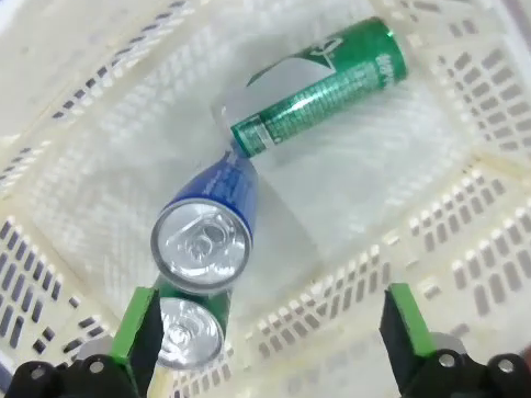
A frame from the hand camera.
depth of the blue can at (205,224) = 18.9cm
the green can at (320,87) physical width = 4.9cm
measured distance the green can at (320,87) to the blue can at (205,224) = 12.2cm
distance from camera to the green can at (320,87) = 24.9cm
